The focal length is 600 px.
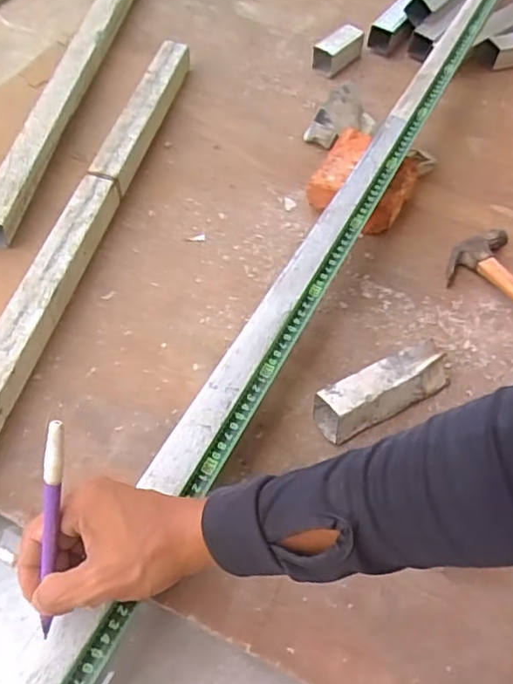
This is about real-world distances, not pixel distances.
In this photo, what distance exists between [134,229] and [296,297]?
243 millimetres

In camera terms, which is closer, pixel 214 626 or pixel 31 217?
pixel 214 626

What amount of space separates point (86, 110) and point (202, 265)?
1.055 feet

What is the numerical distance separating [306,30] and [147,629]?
3.082ft

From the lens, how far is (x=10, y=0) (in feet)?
3.269

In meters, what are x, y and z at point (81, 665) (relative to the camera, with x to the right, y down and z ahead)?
(-0.116, 0.214, 0.392)

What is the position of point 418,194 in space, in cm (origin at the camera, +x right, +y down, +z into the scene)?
(21.1, -19.1, 78.8)

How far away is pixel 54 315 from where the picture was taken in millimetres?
582

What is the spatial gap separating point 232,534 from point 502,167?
2.254 ft

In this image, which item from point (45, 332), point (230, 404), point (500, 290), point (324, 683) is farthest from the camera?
point (500, 290)

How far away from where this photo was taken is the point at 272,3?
1057 mm

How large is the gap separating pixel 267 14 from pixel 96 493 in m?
0.934

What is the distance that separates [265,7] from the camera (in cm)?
104.2

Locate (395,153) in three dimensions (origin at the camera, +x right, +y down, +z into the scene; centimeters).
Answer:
(15.4, -20.8, 67.3)

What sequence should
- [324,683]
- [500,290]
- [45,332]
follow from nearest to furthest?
[324,683]
[45,332]
[500,290]

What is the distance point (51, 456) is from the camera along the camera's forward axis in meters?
0.352

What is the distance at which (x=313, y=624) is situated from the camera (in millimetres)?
452

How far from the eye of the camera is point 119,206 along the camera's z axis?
71.5 centimetres

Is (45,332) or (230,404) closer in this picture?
(230,404)

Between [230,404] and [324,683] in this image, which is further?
[230,404]

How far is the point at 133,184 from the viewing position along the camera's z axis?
748 millimetres

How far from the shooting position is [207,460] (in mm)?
476

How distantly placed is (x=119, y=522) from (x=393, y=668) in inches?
9.38
